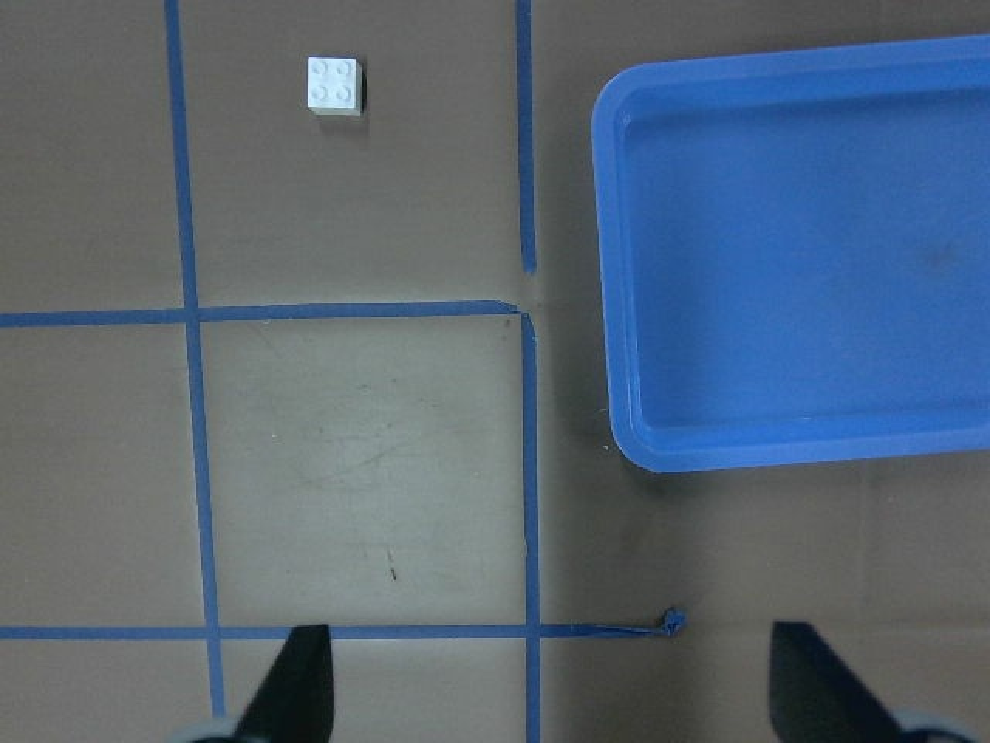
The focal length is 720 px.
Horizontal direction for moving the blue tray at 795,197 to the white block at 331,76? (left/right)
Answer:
Left
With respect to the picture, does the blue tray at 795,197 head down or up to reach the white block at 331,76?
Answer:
Up
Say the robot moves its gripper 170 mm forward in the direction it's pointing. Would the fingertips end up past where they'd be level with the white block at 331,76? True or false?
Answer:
False
